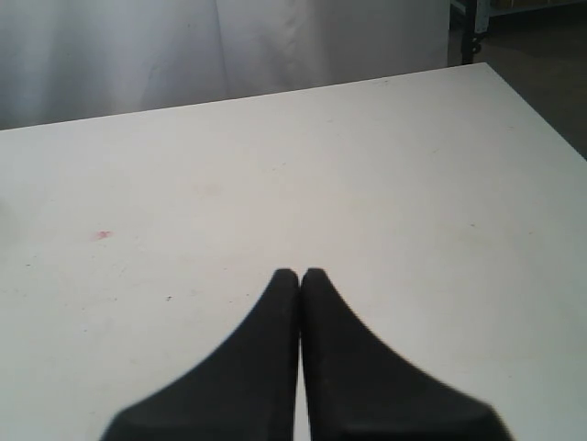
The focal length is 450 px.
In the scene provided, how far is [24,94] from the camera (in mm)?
802

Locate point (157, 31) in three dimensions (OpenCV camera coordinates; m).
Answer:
(-0.225, -0.283, 0.760)

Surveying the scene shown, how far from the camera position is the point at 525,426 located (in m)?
0.251

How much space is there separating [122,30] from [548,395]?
766mm

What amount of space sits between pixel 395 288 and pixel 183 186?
0.853ft

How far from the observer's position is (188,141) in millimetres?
577

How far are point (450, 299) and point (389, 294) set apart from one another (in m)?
0.043

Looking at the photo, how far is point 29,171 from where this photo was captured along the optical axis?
1.845ft

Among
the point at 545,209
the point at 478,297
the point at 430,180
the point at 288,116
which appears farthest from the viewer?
the point at 288,116

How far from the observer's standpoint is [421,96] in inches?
23.36

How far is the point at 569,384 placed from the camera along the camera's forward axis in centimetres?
26.6

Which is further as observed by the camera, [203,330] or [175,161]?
[175,161]

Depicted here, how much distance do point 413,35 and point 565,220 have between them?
54.3 centimetres

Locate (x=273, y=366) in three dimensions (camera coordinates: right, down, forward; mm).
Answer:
(-3, 26, 71)

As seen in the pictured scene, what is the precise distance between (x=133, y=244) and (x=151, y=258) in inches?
1.23

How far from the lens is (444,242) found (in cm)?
37.4

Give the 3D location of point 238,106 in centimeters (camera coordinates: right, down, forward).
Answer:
(-7.7, -13.5, 64.1)

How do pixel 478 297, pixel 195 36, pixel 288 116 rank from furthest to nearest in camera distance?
pixel 195 36, pixel 288 116, pixel 478 297

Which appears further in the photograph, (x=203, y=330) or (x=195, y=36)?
(x=195, y=36)

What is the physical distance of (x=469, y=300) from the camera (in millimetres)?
324

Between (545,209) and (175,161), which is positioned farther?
(175,161)

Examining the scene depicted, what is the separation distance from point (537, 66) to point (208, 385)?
240.7 cm

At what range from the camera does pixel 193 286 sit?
1.217 ft
